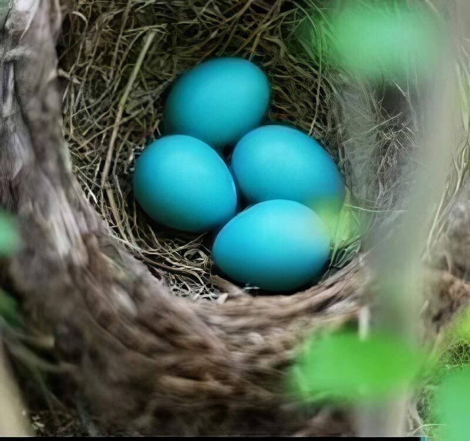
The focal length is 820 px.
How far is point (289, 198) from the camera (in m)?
0.21
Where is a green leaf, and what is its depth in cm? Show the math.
Pixel: (353, 367)
Endpoints: (291, 373), (424, 360)
Size in the image = sqrt((424 - 291)**2 + (373 - 360)**2) = 134 px
Actual size ~ 2.5 cm
Depth = focal length * actual size / size in the image = 820 * 2.5 / 134 = 15.3 cm
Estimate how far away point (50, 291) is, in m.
0.16
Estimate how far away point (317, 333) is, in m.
0.16
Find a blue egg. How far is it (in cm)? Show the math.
Pixel: (273, 245)
Endpoints: (212, 251), (328, 241)
Size in the image = sqrt((328 - 212)**2 + (251 - 241)**2) = 116 px
Actual size ~ 2.8 cm
Depth = focal length * actual size / size in the image = 820 * 2.8 / 116 = 19.8 cm
